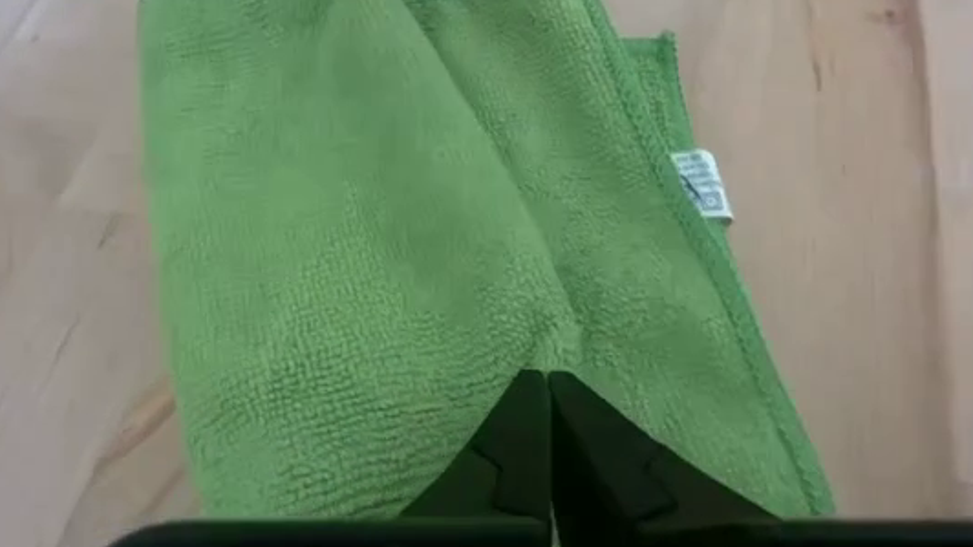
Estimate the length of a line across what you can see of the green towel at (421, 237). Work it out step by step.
Actual size ≈ 13.1 cm
Opposite edges: (155, 239), (722, 236)
Size in pixels = √((722 − 155)² + (239 − 236)²) = 567 px
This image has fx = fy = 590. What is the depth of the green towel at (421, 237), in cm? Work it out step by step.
Depth = focal length × actual size / size in pixels = 590 × 13.1 / 567 = 13.6 cm
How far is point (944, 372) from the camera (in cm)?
13.6
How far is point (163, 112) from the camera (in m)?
0.15
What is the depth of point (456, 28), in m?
0.16
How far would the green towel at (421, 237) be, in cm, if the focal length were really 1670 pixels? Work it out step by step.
Depth = focal length × actual size / size in pixels = 1670 × 13.1 / 567 = 38.6 cm
